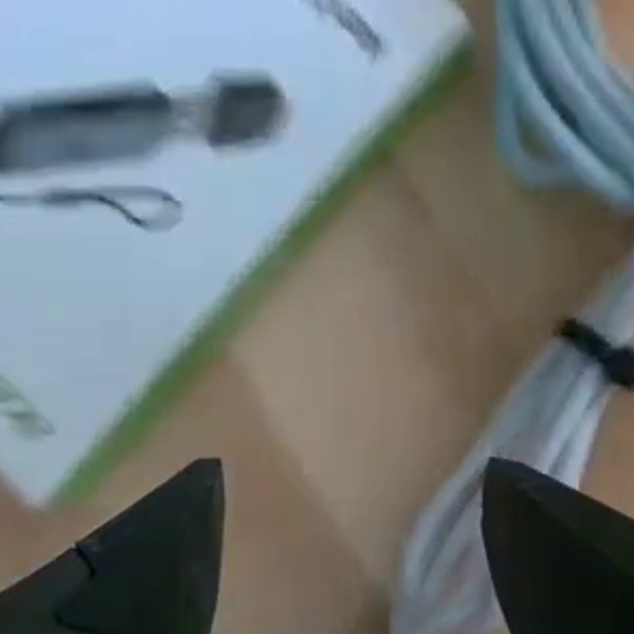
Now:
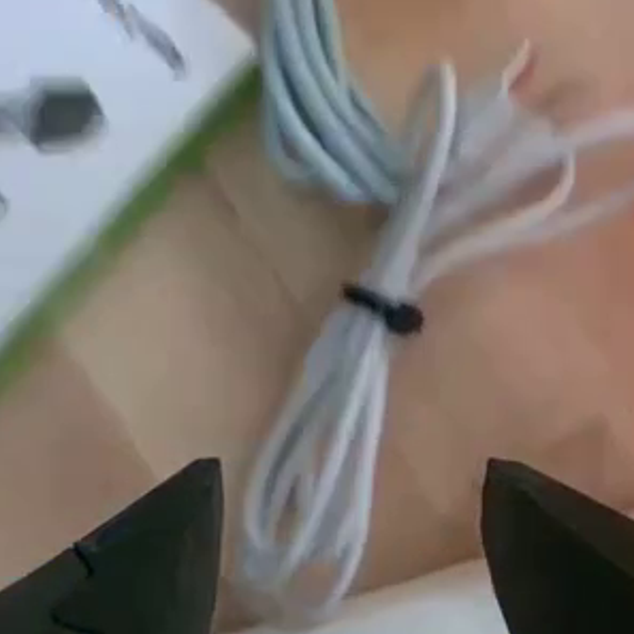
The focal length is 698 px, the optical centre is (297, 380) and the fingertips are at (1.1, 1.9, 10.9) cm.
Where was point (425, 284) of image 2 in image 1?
out of view
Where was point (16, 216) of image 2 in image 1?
[190, 223]
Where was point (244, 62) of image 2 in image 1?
[450, 42]
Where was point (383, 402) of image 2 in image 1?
[585, 456]
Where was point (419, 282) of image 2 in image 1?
out of view
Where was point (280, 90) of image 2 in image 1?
[520, 64]
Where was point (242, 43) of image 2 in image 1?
[450, 17]
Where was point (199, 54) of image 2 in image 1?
[398, 34]
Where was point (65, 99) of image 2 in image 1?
[246, 92]
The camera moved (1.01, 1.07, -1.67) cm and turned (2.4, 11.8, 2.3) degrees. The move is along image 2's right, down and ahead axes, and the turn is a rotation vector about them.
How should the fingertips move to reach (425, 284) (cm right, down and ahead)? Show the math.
In image 1: out of view, so can't triangulate
Estimated depth ≈ 15.3 cm
Right of the camera = (x - centre x) × depth / focal length = (425 - 297) × 15.3 / 698 = 2.8 cm
Down from the camera = (y - centre y) × depth / focal length = (284 - 380) × 15.3 / 698 = -2.1 cm
Offset = (right, down, depth) - fingertips = (2.8, -2.1, 15.3) - (1.1, 1.9, 10.9) = (1.7, -4.0, 4.4) cm
Between the fingers? no
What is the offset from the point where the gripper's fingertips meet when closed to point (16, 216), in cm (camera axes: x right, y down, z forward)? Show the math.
In image 1: (190, 223)
Lens distortion: small
With the camera's turn undone = (190, 223) rotated by (-2.4, -11.8, -2.3) degrees = (31, 253)
Disparity in y = 253 - 216 = 37 px
Pixels from centre = 253 - 380 = -127 px
Depth = (focal length × move down - pixels from centre × move ahead) / disparity = (698 × 1.07 - (-127) × (-1.67)) / 37 = (746.86 - 212.09) / 37 = 534.77 / 37 = 14.5 cm
Right of the camera = (x - centre x) × depth / focal length = (16 - 297) × 14.5 / 698 = -5.8 cm
Down from the camera = (y - centre y) × depth / focal length = (216 - 380) × 14.5 / 698 = -3.4 cm
Offset = (right, down, depth) - fingertips = (-5.8, -3.4, 14.5) - (1.1, 1.9, 10.9) = (-6.9, -5.3, 3.6) cm
Between the fingers? no
